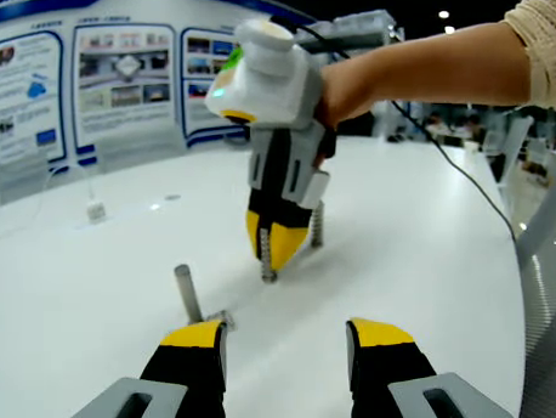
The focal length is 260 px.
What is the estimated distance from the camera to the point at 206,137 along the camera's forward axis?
2.337 m

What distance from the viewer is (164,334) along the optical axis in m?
0.175

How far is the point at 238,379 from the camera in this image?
14.1 cm

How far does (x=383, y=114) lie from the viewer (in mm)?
1938

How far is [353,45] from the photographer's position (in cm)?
220.4

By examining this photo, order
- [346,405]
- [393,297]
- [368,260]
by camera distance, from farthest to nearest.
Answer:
[368,260] → [393,297] → [346,405]

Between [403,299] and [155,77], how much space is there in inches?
90.45

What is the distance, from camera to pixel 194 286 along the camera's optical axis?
0.238 m

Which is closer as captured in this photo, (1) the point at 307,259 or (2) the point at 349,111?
(2) the point at 349,111

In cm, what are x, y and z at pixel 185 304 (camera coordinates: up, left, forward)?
(-7.1, 6.9, 17.4)

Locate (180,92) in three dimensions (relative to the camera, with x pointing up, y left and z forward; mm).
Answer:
(1026, 874, 2011)

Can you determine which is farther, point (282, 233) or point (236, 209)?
point (236, 209)

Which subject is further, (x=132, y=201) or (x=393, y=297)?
(x=132, y=201)

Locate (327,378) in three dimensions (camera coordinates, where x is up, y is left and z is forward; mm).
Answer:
(-111, -32, 140)

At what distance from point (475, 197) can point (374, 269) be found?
401 millimetres

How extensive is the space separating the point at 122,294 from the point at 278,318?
160mm

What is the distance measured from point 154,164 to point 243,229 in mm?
770

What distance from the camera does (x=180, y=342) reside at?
0.084 meters

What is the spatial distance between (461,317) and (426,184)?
472 mm

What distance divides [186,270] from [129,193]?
50.1 centimetres

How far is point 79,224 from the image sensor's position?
38.1cm

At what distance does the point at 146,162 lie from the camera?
99.8cm

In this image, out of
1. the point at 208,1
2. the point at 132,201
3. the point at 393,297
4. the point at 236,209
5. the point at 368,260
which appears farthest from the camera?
the point at 208,1
